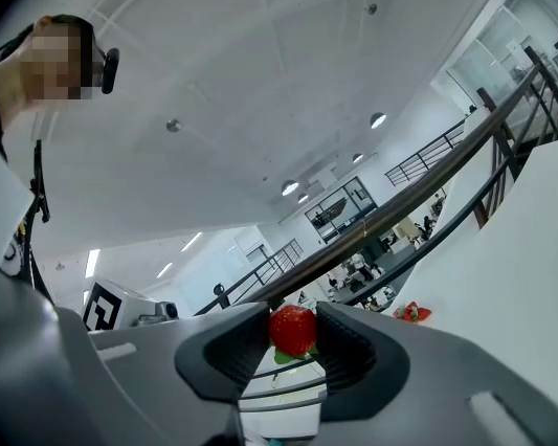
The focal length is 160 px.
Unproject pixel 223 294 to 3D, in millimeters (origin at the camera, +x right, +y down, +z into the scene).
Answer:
(-920, 1160, 2398)

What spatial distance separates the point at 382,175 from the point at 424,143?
10.751 feet

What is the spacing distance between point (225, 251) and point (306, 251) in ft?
13.121

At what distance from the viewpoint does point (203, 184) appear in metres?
3.041

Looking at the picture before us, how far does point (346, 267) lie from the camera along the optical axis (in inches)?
293.27

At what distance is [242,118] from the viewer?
2549 mm

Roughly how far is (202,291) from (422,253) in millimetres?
7464

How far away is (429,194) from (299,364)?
0.936 metres

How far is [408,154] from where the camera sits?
485.8 centimetres

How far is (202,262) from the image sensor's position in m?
6.330

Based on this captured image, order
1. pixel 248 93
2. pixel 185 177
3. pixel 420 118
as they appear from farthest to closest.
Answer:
1. pixel 420 118
2. pixel 185 177
3. pixel 248 93

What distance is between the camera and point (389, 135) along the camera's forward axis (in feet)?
17.162

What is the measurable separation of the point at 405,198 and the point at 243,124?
3.026 meters

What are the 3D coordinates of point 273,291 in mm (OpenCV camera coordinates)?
(-24, 267, 586)

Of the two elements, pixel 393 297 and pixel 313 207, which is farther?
pixel 313 207

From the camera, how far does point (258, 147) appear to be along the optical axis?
3.360 metres

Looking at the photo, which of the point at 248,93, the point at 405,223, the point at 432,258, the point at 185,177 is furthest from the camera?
the point at 405,223

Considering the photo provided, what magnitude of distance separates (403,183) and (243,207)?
7.287 meters

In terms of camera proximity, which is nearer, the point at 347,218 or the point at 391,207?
the point at 391,207

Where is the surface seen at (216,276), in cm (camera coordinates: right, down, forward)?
(-256.5, 216.0, 605.0)

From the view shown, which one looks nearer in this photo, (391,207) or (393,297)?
(391,207)

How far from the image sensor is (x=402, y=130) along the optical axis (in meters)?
4.378

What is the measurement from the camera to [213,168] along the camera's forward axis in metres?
3.029
